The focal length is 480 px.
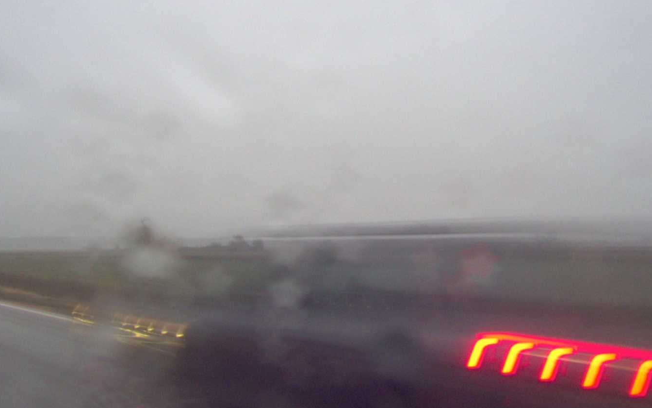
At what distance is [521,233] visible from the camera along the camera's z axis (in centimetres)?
228

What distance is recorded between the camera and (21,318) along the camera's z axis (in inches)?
416

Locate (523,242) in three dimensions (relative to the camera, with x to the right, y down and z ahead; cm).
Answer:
(99, 19, 244)

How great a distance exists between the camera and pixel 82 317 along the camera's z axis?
11.5 metres

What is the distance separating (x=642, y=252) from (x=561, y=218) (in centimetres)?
32

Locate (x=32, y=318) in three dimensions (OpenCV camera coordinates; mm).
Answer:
(-6620, 2523, 10646)

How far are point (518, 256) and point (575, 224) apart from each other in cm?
27

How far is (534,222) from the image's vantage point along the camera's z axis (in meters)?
2.14

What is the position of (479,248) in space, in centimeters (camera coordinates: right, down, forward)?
(68, 20, 216)

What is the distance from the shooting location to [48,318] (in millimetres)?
10721

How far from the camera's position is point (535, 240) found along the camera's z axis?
204 cm

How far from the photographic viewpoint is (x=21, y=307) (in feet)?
43.2

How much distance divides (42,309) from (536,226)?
540 inches

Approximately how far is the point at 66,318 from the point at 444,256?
11.5 m

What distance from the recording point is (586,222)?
200cm

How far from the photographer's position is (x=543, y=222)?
2110mm
